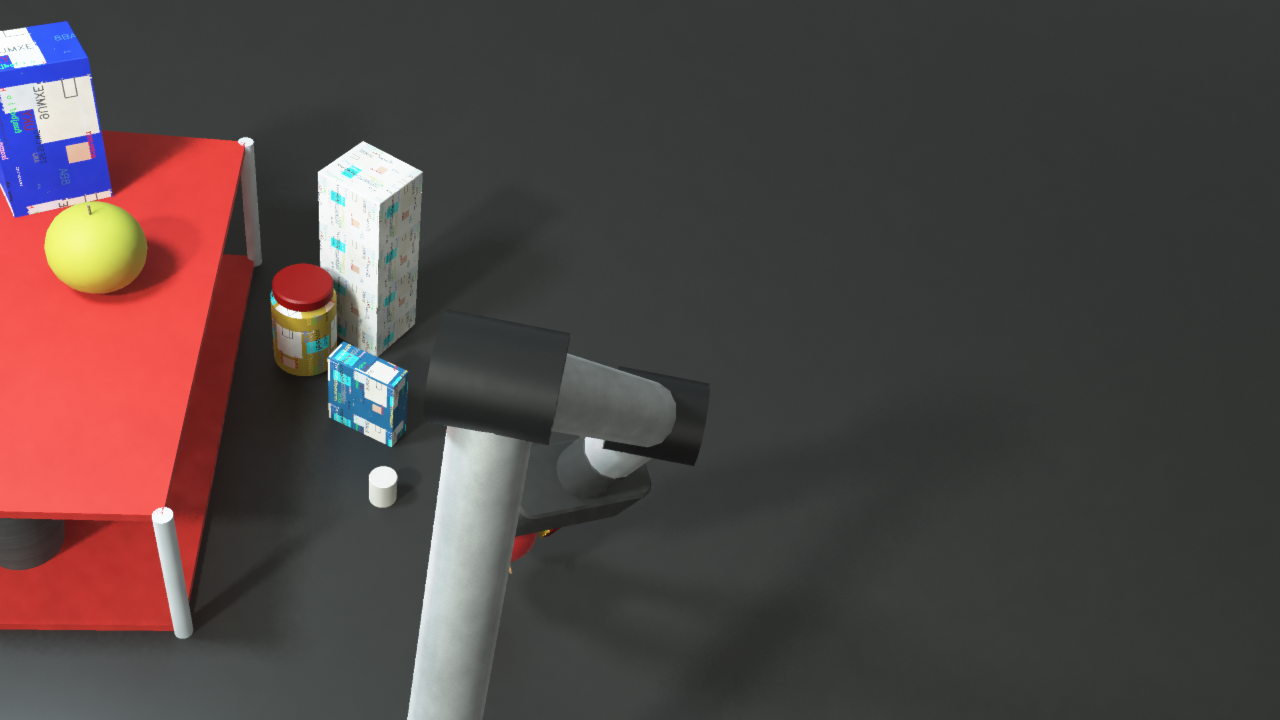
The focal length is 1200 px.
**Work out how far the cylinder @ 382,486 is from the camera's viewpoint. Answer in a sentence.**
I'd estimate 1.16 metres.

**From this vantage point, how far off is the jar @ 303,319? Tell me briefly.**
1.21 metres or so.

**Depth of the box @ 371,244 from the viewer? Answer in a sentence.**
The depth is 1.20 metres.

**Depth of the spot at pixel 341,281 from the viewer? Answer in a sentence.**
It's roughly 1.26 metres from the lens.

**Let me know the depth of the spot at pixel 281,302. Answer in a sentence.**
It's roughly 1.21 metres from the lens.

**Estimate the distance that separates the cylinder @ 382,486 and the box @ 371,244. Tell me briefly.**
Somewhere around 0.24 metres.

